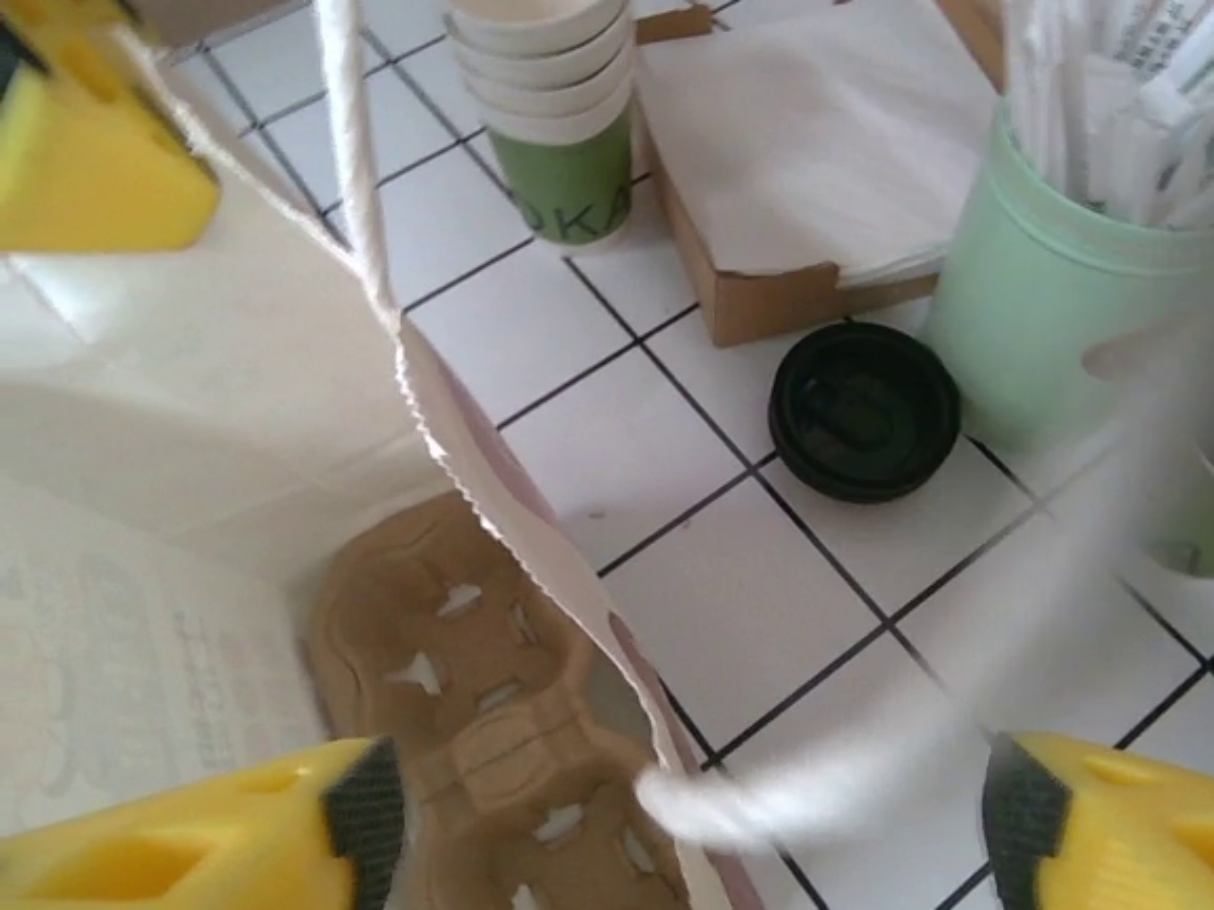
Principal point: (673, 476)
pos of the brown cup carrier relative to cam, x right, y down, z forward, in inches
(-2.1, 6.2, 13.1)

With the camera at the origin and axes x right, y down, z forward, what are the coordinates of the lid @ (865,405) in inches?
(3.7, -1.4, 16.3)

